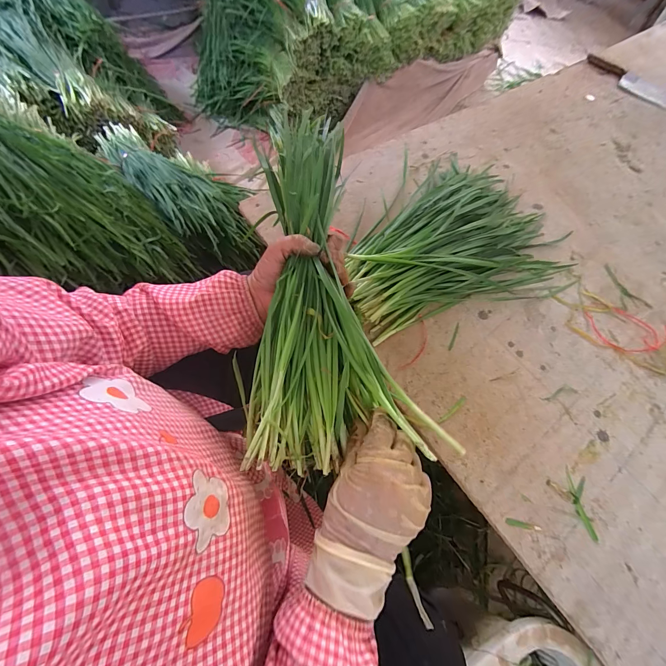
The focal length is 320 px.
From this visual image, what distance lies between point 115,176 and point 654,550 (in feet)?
3.596

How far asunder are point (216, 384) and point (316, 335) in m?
0.274

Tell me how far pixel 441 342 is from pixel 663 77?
122.6cm

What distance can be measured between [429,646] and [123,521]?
30.3 centimetres

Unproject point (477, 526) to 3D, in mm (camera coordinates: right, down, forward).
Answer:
(329, 440, 733)

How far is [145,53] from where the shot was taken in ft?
4.353

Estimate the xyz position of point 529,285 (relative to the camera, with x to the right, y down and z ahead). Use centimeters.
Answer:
(35.2, -8.5, 57.6)

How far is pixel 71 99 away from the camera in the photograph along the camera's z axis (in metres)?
0.808

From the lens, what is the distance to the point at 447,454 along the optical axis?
1.420 feet

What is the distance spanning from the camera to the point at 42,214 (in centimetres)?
51.2

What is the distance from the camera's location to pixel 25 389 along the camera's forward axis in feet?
0.588

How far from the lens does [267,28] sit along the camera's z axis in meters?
1.040

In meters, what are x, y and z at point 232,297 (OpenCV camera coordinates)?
(-0.107, -0.037, 0.342)

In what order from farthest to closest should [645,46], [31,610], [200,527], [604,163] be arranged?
[645,46], [604,163], [200,527], [31,610]

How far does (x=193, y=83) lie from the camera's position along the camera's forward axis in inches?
51.36

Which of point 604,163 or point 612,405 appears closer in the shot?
point 612,405

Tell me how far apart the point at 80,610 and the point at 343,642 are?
167 millimetres

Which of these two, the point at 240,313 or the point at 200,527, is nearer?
the point at 200,527

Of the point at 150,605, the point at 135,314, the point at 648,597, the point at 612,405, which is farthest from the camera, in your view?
the point at 612,405

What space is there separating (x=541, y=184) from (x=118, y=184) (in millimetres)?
913

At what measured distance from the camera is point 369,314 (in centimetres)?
46.3

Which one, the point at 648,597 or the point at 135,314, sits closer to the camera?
the point at 135,314

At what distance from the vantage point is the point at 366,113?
1268 millimetres
